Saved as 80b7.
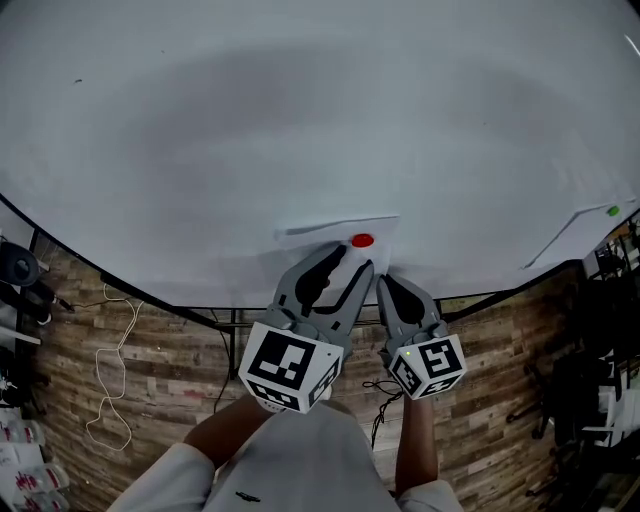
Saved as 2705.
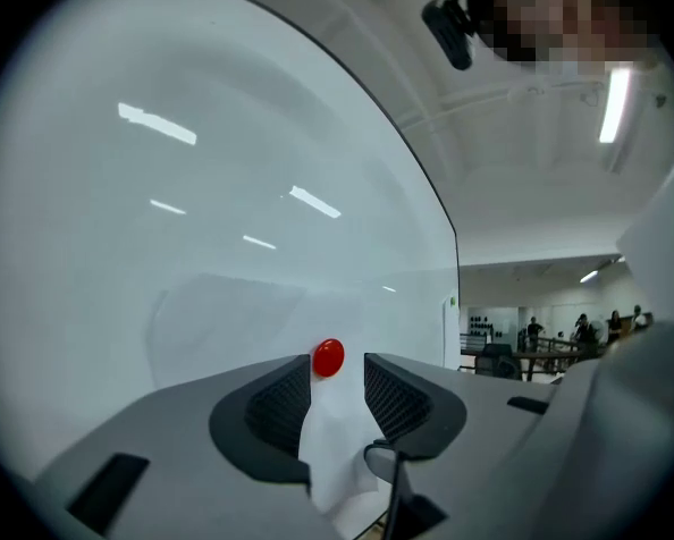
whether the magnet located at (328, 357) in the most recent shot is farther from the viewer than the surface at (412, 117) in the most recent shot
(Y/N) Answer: N
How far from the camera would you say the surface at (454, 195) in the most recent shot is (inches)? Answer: about 100.5 in
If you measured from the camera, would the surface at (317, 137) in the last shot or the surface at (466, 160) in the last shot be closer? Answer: the surface at (317, 137) in the last shot
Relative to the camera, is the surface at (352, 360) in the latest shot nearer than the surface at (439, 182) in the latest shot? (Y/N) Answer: Y
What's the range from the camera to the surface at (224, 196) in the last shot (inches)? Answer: about 3.4 in
